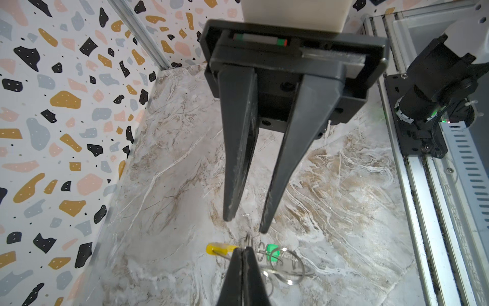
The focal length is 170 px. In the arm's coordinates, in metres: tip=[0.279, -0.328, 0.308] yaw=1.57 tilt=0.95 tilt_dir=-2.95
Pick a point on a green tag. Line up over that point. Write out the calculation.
Green tag: pixel (272, 252)
Going straight down, the gripper lands at: (277, 254)
Offset right in the picture ≈ -0.008 m
Offset up in the picture ≈ 0.005 m
Picture right, in the arm's axes = (cos(yaw), sin(yaw)) = (cos(1.57), sin(1.57)) = (0.001, 1.000)
Picture up, in the arm's axes = (-sin(yaw), cos(yaw)) = (-1.000, 0.001)
Move = offset right × picture right + offset up × picture up = -0.008 × (0.001, 1.000) + 0.005 × (-1.000, 0.001) = (-0.005, -0.008) m
New position = tip + move = (0.279, -0.328) + (-0.005, -0.008) = (0.274, -0.336) m
Distance to move = √((-0.005)² + (-0.008)²) = 0.009 m
Lined up before moving (within 0.02 m)? 0.009 < 0.02, so yes
